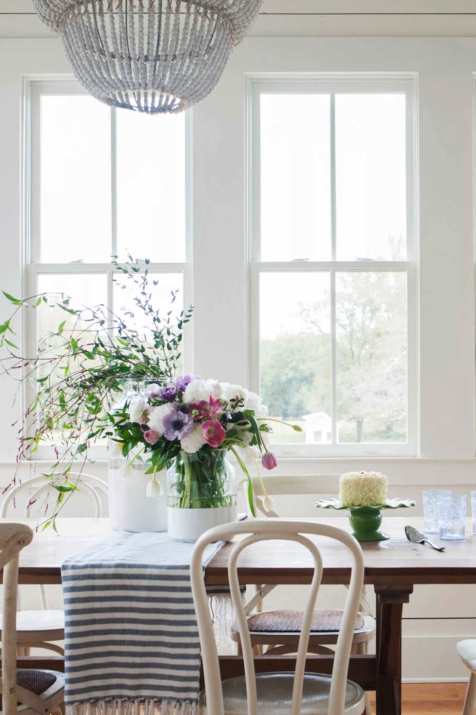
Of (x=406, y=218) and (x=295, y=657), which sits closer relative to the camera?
(x=295, y=657)

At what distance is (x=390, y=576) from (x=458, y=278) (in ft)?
5.89

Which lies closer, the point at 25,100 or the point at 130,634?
the point at 130,634

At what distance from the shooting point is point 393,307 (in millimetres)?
3479

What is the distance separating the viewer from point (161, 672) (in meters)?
1.91

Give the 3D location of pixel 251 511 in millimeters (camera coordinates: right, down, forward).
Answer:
(36, 417, 2252)

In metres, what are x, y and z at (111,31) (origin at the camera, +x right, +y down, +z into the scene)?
(-0.29, -0.76, 2.05)

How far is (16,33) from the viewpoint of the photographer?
11.9ft

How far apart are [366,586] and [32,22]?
2.65m

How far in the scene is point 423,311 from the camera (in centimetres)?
338

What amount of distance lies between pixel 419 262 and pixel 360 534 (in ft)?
5.02

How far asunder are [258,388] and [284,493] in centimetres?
86

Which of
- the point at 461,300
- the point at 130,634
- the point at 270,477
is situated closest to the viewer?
the point at 130,634

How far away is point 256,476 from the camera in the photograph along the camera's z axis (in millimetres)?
3261

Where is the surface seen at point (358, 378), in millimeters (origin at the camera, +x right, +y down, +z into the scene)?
(501, 90, 3472)

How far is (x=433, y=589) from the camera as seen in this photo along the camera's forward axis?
3.33 m

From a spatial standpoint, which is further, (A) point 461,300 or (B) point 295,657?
(A) point 461,300

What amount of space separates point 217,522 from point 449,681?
1.64m

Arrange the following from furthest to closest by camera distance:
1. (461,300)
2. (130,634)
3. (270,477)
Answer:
1. (461,300)
2. (270,477)
3. (130,634)

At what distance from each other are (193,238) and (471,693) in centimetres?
205

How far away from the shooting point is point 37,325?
3.58m

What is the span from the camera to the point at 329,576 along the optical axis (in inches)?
73.1

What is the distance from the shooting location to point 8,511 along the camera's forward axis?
3.37 m
